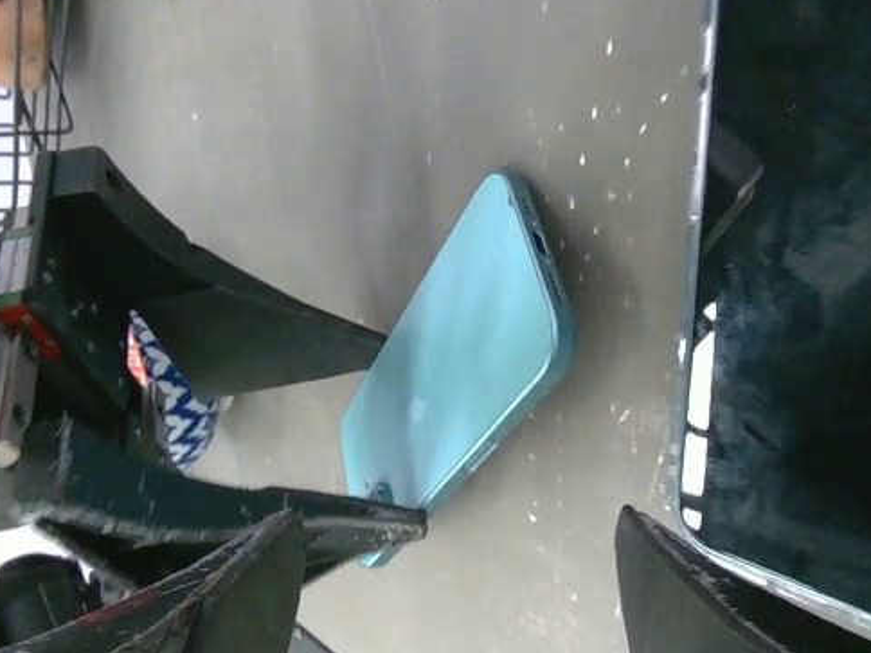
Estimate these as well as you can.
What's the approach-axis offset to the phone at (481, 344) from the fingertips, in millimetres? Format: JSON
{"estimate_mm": 68}
